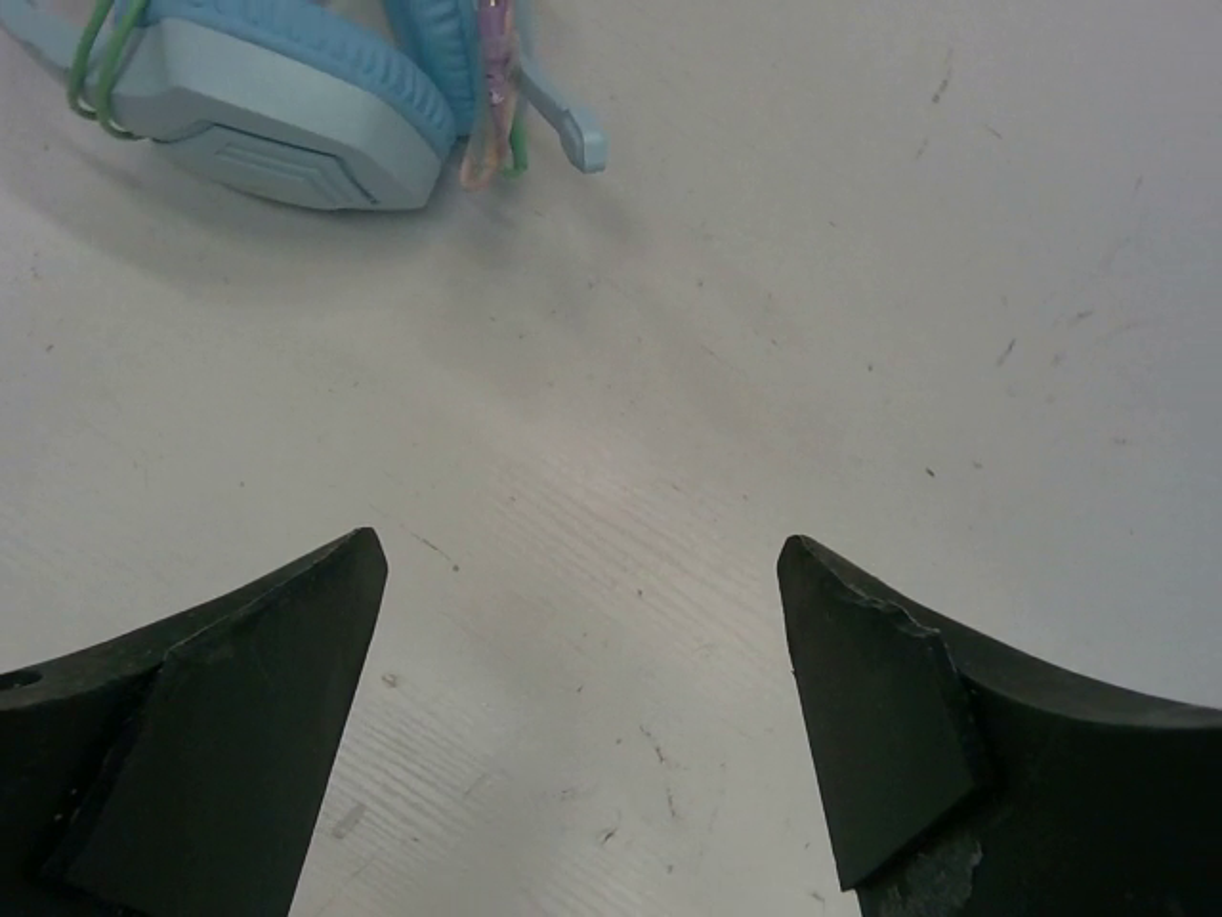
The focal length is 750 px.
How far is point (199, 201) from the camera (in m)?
0.312
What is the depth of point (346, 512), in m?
0.292
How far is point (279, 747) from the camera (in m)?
0.104
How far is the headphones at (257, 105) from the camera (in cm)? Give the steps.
Actual span ≈ 13.1 cm
Endpoints: (90, 105), (485, 105)
Apparent span = 485 − 90 = 395 px
Depth = focal length × actual span ÷ apparent span = 750 × 13.1 ÷ 395 = 24.9 cm
